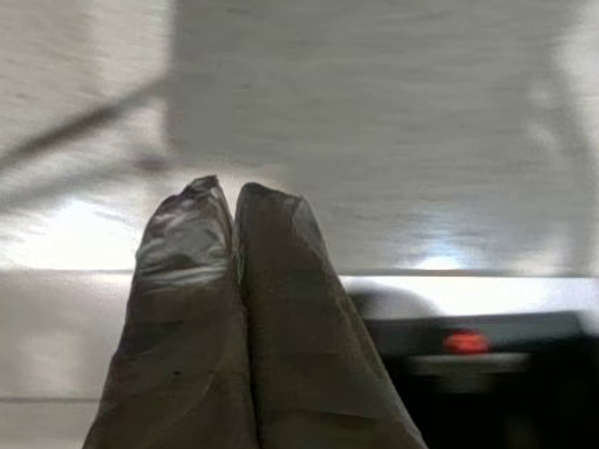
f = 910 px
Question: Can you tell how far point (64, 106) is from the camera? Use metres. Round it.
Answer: 0.30 m

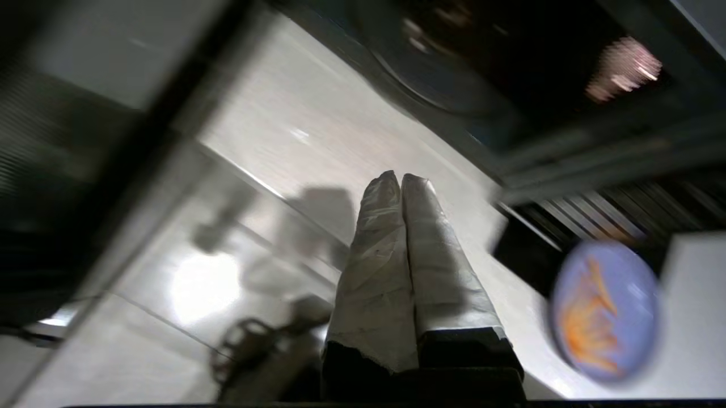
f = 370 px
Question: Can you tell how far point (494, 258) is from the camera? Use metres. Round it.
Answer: 0.48 m

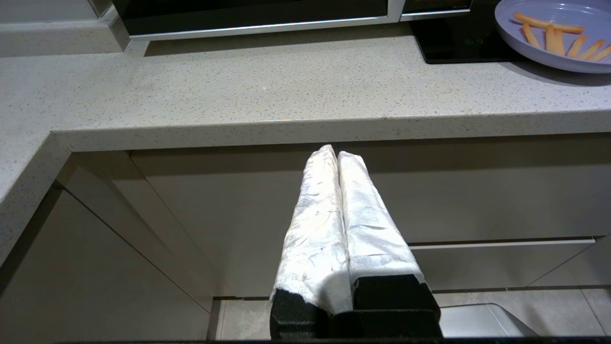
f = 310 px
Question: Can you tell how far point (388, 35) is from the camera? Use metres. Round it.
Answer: 0.46 m

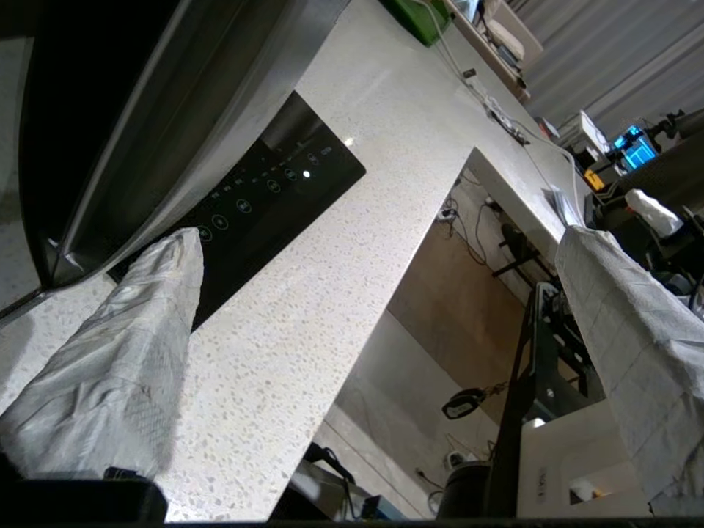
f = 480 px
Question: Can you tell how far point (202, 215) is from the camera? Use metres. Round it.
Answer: 0.31 m

